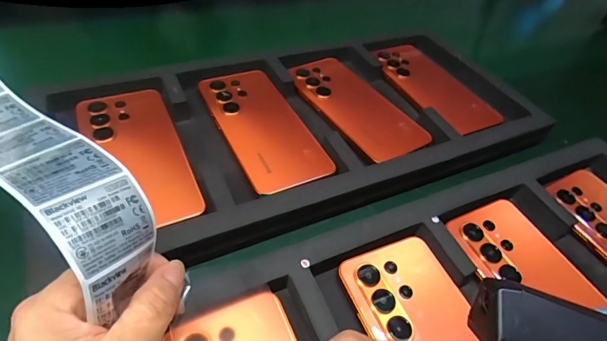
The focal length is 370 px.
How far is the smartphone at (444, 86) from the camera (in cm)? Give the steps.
Edge pixels: (381, 49), (483, 129)
Actual size across the line of sight ≈ 15.5 cm
Size in the image = √((483 - 381)² + (129 - 49)²) = 130 px
Distance from the camera = focal length · actual size / size in the image = 370 · 15.5 / 130 = 44.1 cm
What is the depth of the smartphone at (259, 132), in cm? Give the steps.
Edge pixels: (234, 74), (299, 185)
Actual size across the line of sight ≈ 12.5 cm
Size in the image = √((299 - 234)² + (185 - 74)²) = 129 px
Distance from the camera = focal length · actual size / size in the image = 370 · 12.5 / 129 = 35.9 cm
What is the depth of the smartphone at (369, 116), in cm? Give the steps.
Edge pixels: (296, 66), (406, 154)
Actual size across the line of sight ≈ 15.1 cm
Size in the image = √((406 - 296)² + (154 - 66)²) = 141 px
Distance from the camera = focal length · actual size / size in the image = 370 · 15.1 / 141 = 39.6 cm
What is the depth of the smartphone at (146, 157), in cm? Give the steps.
Edge pixels: (112, 95), (166, 226)
Actual size across the line of sight ≈ 12.1 cm
Size in the image = √((166 - 112)² + (226 - 95)²) = 142 px
Distance from the camera = focal length · actual size / size in the image = 370 · 12.1 / 142 = 31.5 cm
